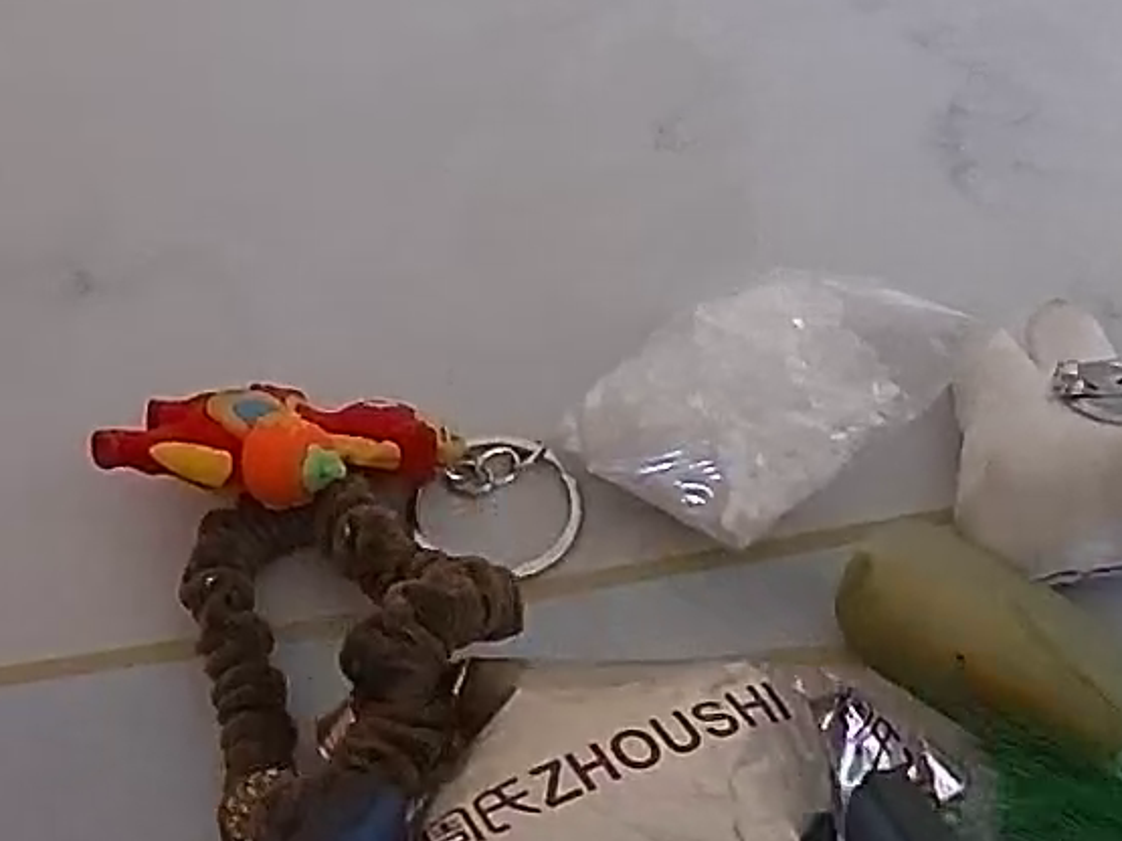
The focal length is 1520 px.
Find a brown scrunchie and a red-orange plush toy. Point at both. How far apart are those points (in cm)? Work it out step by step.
Brown scrunchie: pixel (231, 645), depth: about 22.6 cm
Red-orange plush toy: pixel (263, 443), depth: about 23.2 cm
Gap across the image: about 3.1 cm
Depth gap = 23.2 - 22.6 = 0.6 cm
Distance = sqrt(gap across the image^2 + depth gap^2) = sqrt(3.1^2 + 0.6^2) = 3.2 cm
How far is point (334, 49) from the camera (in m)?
0.337
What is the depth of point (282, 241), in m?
0.296
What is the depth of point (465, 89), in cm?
33.0
